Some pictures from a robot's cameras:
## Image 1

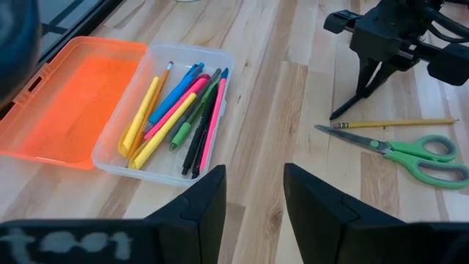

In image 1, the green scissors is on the right.
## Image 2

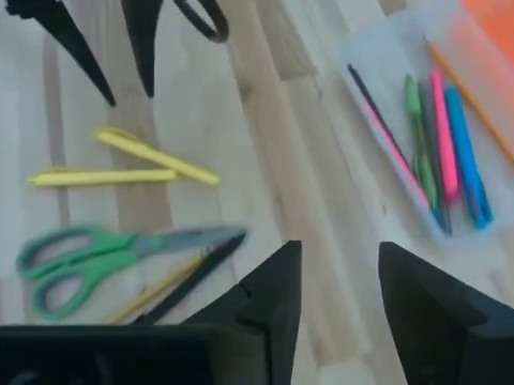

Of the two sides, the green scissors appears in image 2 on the left.
